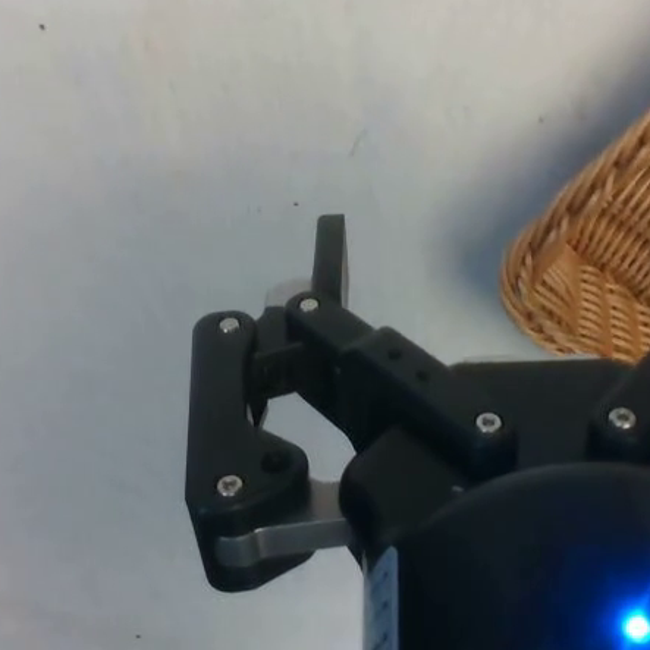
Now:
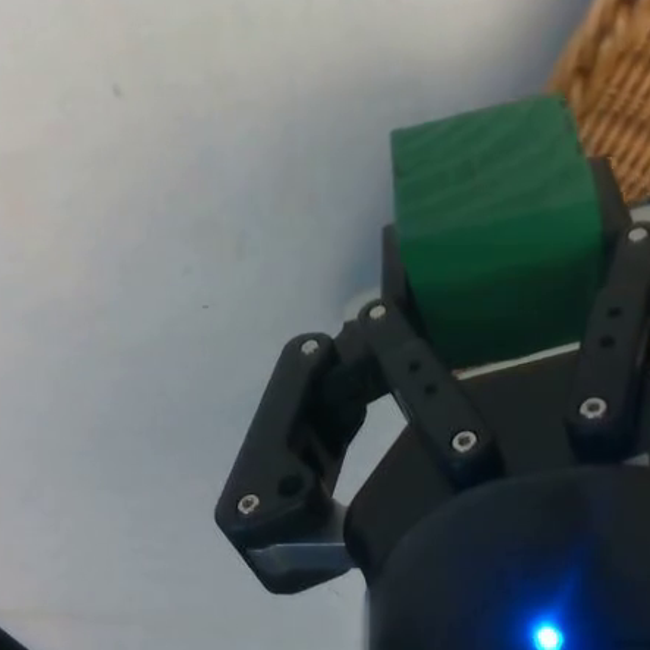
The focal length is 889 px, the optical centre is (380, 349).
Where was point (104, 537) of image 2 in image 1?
[78, 453]
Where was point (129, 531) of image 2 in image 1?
[109, 451]
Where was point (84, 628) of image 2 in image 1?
[5, 564]
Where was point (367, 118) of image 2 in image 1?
[531, 42]
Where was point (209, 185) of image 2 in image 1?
[355, 72]
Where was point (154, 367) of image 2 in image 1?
[218, 261]
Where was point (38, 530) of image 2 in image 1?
[9, 429]
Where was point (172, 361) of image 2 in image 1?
[239, 259]
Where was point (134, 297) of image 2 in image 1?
[231, 176]
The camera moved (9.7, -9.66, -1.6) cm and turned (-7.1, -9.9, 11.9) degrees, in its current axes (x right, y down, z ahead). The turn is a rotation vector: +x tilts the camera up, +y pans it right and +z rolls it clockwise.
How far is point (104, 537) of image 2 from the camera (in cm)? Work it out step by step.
Same point in image 1: (78, 453)
Lens distortion: small
Without the rotation = (78, 453) rotated by (7.1, 9.9, -11.9) degrees = (258, 382)
Parallax in y = 382 - 537 = -155 px
Pixels from centre = 382 - 349 = 33 px
Depth = (focal length * move down - pixels from centre * move ahead) / parallax = (889 * (-9.66) - 33 * (-1.6)) / (-155) = (-8587.74 - (-52.8)) / (-155) = -8534.94 / (-155) = 55.1 cm
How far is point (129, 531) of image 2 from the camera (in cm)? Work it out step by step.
Same point in image 1: (109, 451)
Lens distortion: small
Without the rotation = (109, 451) rotated by (7.1, 9.9, -11.9) degrees = (285, 375)
Parallax in x = 285 - 129 = 156 px
Pixels from centre = 285 - 380 = -95 px
Depth = (focal length * move right - pixels from centre * move ahead) / parallax = (889 * 9.7 - (-95) * (-1.6)) / 156 = (8623.3 - 152) / 156 = 8471.3 / 156 = 54.3 cm
